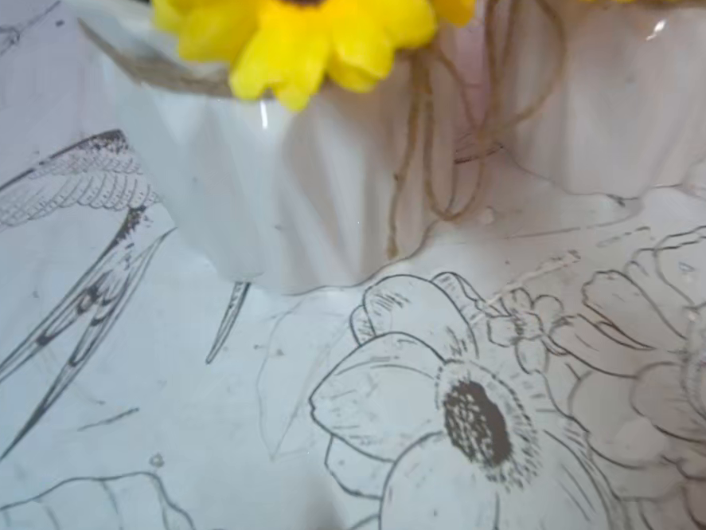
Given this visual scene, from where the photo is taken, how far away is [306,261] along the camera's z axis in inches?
6.02

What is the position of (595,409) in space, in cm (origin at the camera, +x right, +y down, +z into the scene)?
(6.3, 3.6, 13.1)

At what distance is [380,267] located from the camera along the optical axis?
0.536ft

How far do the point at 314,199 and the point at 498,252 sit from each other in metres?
0.062

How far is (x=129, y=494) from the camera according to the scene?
0.466 feet

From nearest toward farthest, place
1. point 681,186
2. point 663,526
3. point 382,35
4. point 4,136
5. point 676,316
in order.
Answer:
point 382,35
point 663,526
point 676,316
point 681,186
point 4,136

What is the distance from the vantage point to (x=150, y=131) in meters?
0.130

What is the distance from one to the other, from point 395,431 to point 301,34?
92 mm

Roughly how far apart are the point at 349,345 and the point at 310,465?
1.21 inches

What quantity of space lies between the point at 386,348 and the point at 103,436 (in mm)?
70

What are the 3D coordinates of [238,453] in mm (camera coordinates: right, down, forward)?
(-26, 42, 142)

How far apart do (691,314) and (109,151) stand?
0.199m

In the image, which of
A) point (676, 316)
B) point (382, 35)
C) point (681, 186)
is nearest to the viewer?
point (382, 35)

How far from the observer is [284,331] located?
0.526 ft

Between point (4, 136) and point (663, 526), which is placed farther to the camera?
point (4, 136)

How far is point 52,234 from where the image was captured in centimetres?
19.2

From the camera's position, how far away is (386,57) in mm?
75

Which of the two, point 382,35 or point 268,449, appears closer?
point 382,35

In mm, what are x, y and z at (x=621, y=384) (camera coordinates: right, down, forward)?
(72, 31, 133)

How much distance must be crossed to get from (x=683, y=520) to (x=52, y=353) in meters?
0.166

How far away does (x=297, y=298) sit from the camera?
6.56 inches

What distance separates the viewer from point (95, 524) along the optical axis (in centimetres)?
14.0

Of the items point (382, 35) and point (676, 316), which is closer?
point (382, 35)
